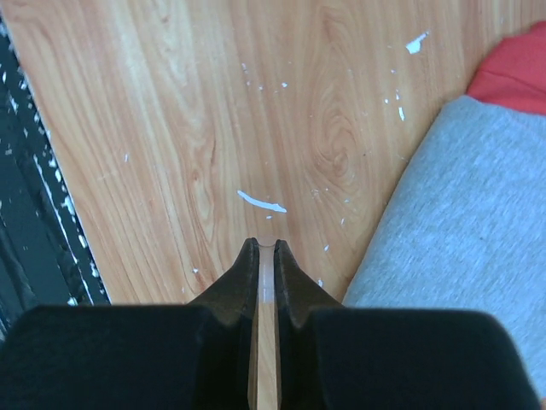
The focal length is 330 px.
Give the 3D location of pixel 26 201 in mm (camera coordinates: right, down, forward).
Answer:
(-143, -1, 192)

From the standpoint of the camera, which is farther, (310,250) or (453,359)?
(310,250)

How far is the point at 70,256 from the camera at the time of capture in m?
0.203

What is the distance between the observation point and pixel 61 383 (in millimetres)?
29

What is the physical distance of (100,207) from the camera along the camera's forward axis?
0.651 ft

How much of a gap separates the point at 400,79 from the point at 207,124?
124mm

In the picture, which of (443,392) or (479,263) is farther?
(479,263)

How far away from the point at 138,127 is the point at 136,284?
0.322 ft

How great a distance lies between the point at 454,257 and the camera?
202 millimetres

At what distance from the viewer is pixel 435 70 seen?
0.210m

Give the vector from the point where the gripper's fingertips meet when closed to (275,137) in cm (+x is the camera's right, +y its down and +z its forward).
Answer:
(0.9, -6.0, 5.6)

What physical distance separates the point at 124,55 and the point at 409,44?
0.169 m

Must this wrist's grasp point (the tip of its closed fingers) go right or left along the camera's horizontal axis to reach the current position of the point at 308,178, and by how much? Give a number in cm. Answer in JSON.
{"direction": "right", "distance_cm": 3.1}

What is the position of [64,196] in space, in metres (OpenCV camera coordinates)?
(-0.121, -0.004, 0.194)

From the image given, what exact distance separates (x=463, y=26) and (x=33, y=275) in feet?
1.012

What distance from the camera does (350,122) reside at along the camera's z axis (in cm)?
21.0

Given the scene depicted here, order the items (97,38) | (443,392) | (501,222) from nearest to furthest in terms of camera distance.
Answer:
(443,392) < (97,38) < (501,222)

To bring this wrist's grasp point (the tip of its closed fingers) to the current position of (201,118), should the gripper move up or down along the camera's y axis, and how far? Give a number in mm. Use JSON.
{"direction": "up", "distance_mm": 69}

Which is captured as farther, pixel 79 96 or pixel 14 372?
pixel 79 96

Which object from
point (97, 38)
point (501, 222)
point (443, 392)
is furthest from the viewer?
point (501, 222)

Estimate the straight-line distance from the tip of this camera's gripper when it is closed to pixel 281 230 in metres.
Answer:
0.071

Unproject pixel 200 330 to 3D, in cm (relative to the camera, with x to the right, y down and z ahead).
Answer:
(-0.7, 1.3, 3.5)

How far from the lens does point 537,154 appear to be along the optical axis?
19.1 cm

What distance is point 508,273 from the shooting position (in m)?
0.206

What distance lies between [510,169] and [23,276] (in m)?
0.299

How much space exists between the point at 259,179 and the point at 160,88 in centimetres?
7.8

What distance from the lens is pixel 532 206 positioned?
20.0 centimetres
